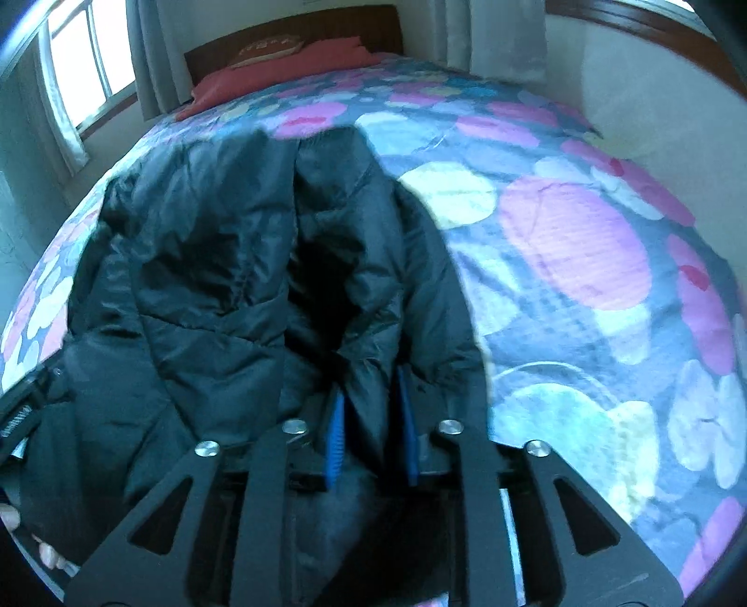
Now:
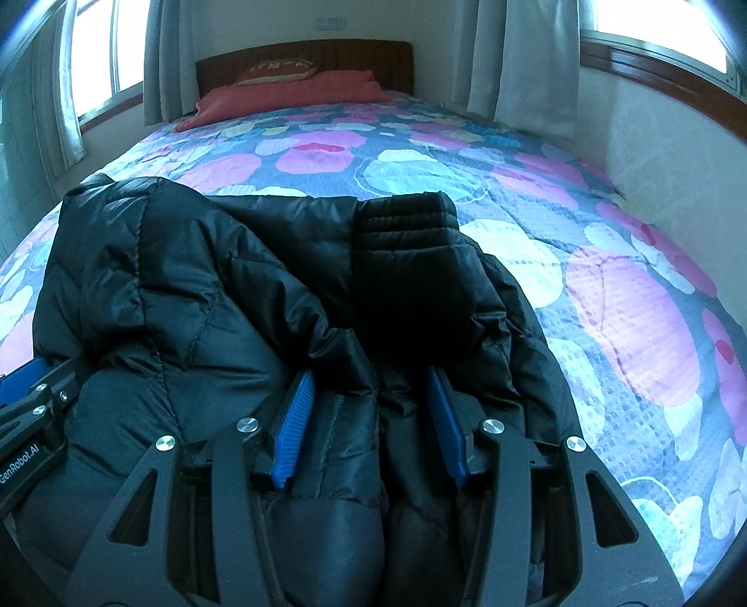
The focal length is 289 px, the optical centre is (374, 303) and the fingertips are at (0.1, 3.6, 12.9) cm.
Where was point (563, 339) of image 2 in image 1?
[482, 245]
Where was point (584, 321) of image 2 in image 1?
[510, 233]
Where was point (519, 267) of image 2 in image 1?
[454, 197]
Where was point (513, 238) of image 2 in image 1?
[457, 175]
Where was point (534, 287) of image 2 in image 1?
[467, 210]
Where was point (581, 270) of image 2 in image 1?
[518, 194]
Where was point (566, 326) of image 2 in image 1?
[489, 237]
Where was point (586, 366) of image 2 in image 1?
[503, 265]
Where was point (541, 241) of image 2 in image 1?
[484, 174]
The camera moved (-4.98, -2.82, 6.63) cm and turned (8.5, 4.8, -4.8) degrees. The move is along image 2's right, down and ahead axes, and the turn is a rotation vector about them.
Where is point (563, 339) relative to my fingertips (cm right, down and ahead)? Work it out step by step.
Same point in image 1: (482, 245)
Lens distortion: too large to triangulate
Depth by eye ~ 15.0 cm
Right of the camera ~ 11.7 cm
Down from the camera ~ 2.3 cm
Offset = (right, down, depth) - fingertips = (11.7, 2.3, 15.0) - (0.1, 3.6, 12.9) = (11.6, -1.3, 2.1) cm
Between the fingers? no
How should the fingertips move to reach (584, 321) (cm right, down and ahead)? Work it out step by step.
Same point in image 1: (510, 233)
Lens distortion: too large to triangulate
Depth by eye ~ 16.0 cm
Right of the camera ~ 14.4 cm
Down from the camera ~ 1.2 cm
Offset = (right, down, depth) - fingertips = (14.4, 1.2, 16.0) - (0.1, 3.6, 12.9) = (14.3, -2.4, 3.1) cm
Between the fingers? no
